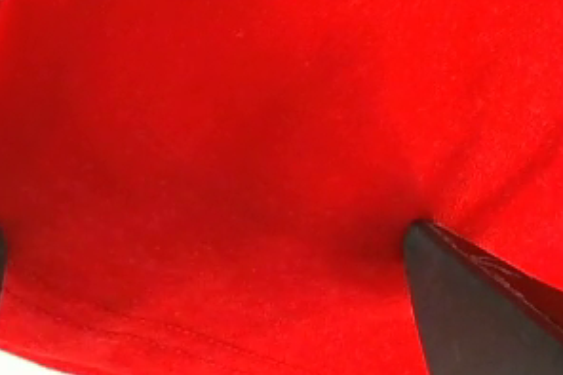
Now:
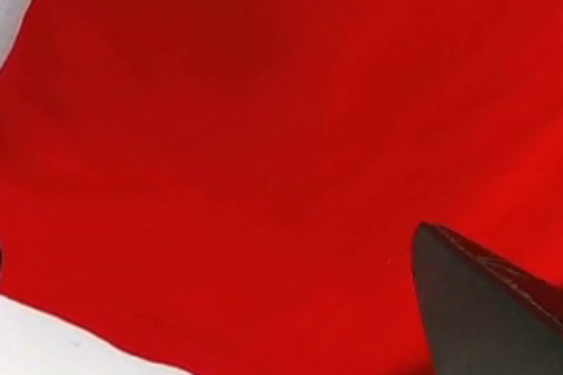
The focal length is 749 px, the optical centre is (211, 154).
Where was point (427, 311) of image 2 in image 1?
on the gripper
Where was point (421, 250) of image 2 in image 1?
on the gripper
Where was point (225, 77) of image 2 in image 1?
out of view
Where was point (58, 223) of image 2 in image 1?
out of view
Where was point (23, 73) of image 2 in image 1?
out of view
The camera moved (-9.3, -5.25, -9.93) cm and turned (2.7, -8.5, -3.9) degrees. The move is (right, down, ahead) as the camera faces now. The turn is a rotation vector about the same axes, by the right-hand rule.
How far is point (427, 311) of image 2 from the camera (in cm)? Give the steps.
In image 1: it moves with the camera, so can't triangulate
Estimated depth ~ 14.2 cm
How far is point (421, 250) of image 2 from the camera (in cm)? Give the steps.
In image 1: it moves with the camera, so can't triangulate
Estimated depth ~ 14.7 cm
